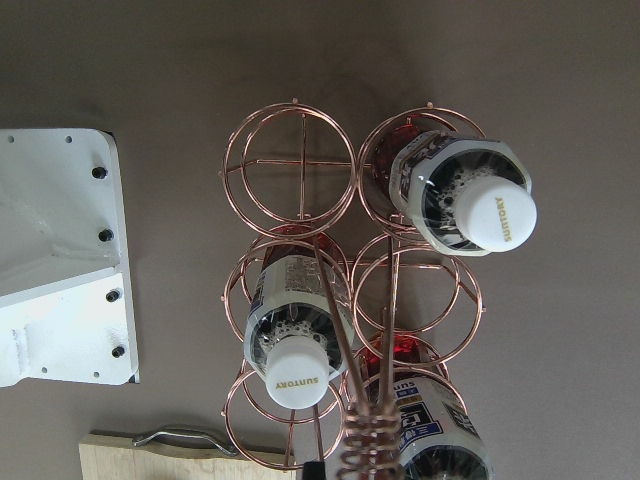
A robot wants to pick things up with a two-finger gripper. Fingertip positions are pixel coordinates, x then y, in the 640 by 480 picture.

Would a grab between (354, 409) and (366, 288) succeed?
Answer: Yes

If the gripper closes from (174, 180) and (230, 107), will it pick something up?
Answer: No

